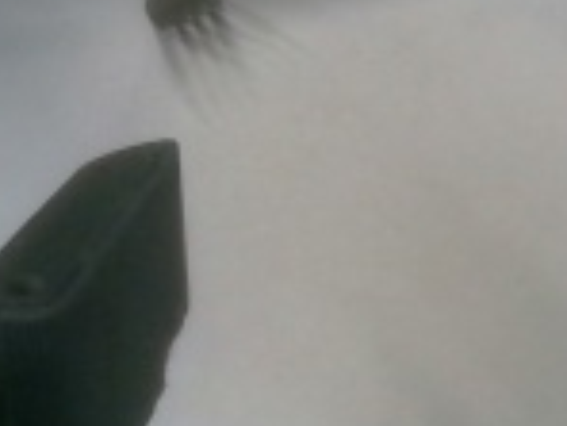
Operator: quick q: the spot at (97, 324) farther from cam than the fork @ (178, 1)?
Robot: No.
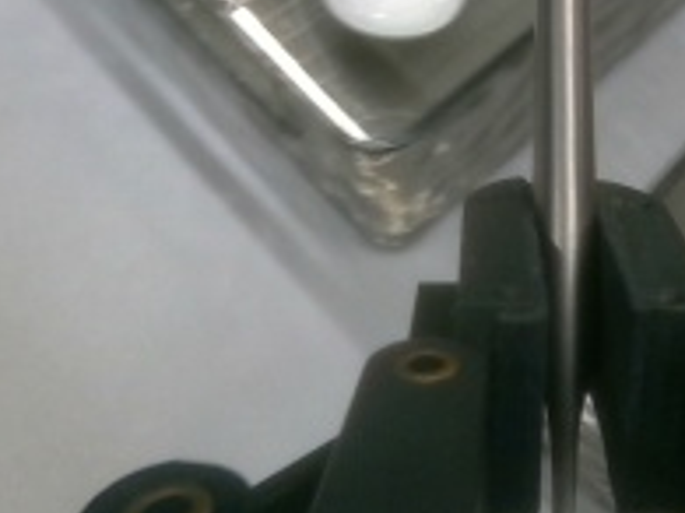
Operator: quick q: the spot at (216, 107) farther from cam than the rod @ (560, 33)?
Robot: Yes.
